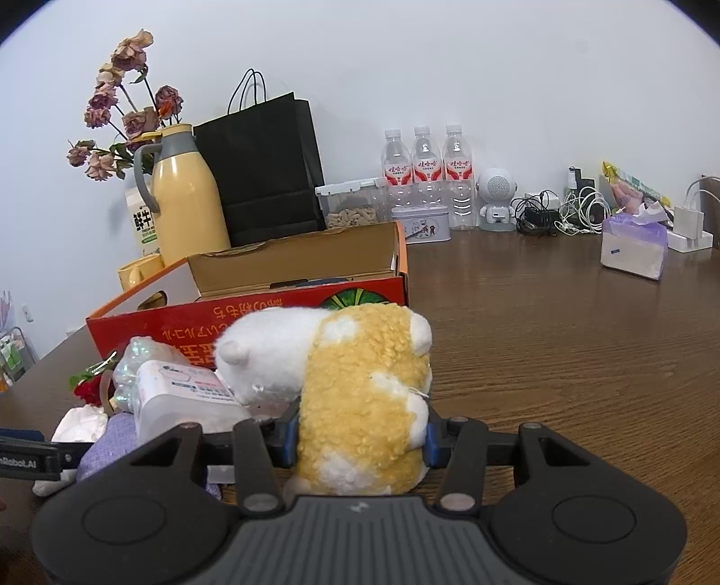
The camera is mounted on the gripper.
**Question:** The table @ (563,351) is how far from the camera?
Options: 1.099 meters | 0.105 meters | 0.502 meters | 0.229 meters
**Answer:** 0.229 meters

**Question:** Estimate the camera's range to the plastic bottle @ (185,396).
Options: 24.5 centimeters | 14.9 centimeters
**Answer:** 14.9 centimeters

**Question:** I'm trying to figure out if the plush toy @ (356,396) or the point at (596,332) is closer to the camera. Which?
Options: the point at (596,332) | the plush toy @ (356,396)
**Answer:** the plush toy @ (356,396)

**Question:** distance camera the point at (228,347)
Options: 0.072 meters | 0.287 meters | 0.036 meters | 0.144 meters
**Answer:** 0.144 meters

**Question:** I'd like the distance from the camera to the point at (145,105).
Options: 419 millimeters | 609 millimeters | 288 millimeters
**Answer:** 609 millimeters

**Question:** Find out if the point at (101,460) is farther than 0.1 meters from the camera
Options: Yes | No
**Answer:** Yes

